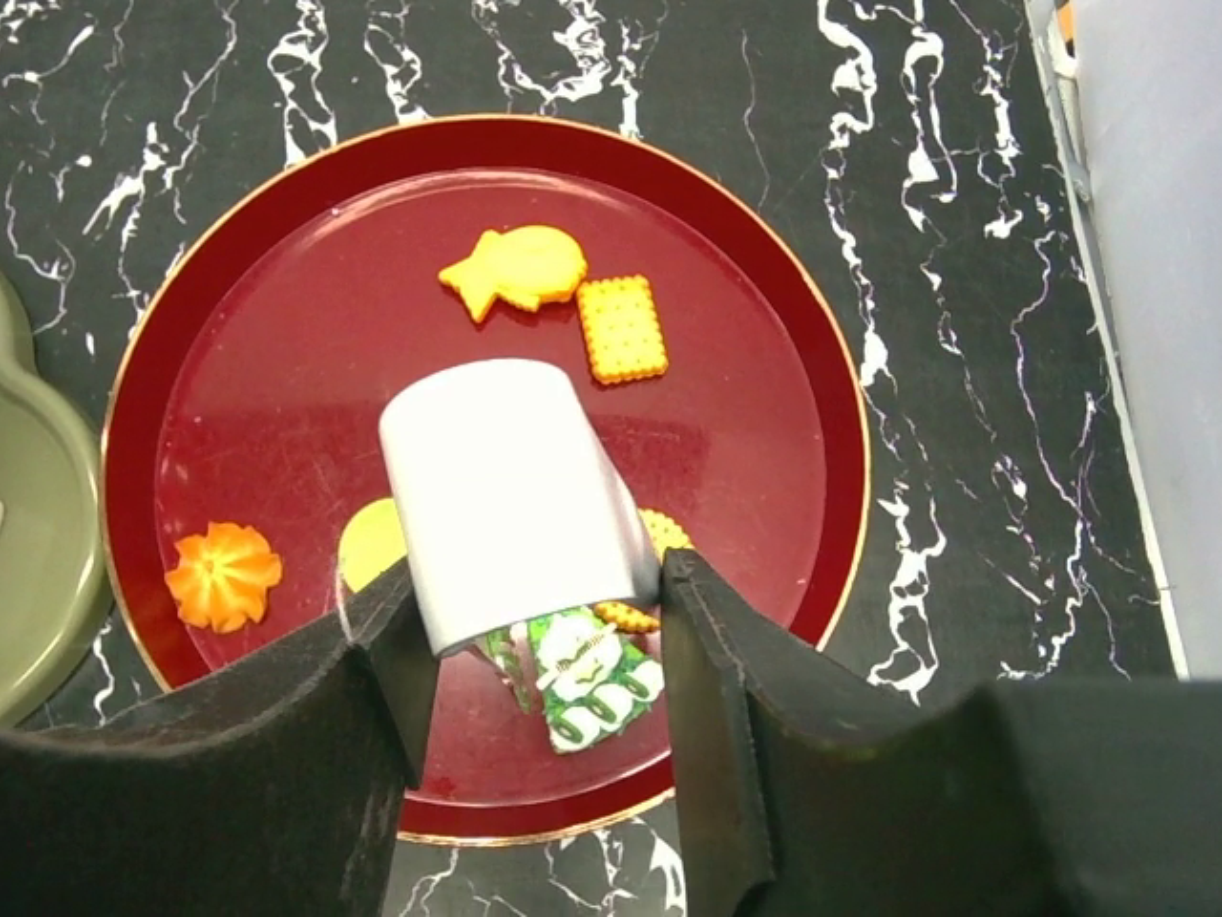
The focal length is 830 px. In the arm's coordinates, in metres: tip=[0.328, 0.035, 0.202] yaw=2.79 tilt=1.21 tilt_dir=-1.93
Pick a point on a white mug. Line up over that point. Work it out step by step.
White mug: pixel (522, 524)
Spot straight below the gripper: (549, 565)
Gap right in the image: about -0.004 m
Gap up in the image: about -0.001 m
Image right, in the arm's axes = (cos(yaw), sin(yaw)) = (cos(2.79), sin(2.79)) = (-0.939, 0.344)
Image up, in the arm's axes = (-sin(yaw), cos(yaw)) = (-0.344, -0.939)
Move = gap right * image right + gap up * image up = -0.004 * (-0.939, 0.344) + (-0.001) * (-0.344, -0.939) = (0.004, 0.000) m
New position = tip + move = (0.328, 0.035) + (0.004, 0.000) = (0.332, 0.035) m
Distance to move = sqrt(0.004^2 + 0.000^2) = 0.004 m
Lined up before moving (within 0.02 m)? 0.004 < 0.02, so yes
